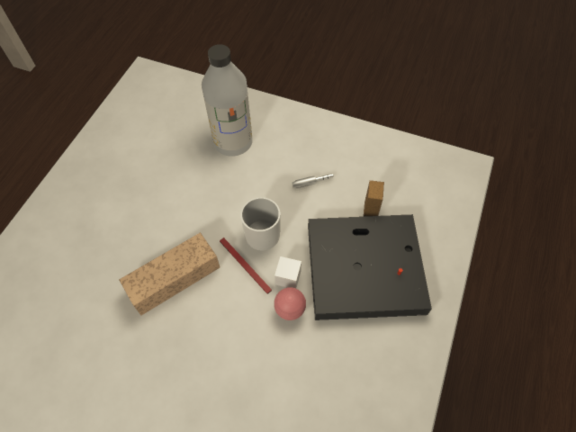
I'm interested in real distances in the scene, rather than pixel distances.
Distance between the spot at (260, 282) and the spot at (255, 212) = 10 cm
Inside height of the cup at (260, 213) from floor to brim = 6 cm
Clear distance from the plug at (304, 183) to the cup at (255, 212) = 7 cm
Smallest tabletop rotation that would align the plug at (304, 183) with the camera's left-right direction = 16 degrees
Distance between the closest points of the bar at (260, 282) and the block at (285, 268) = 1 cm
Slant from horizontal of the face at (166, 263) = 0 degrees
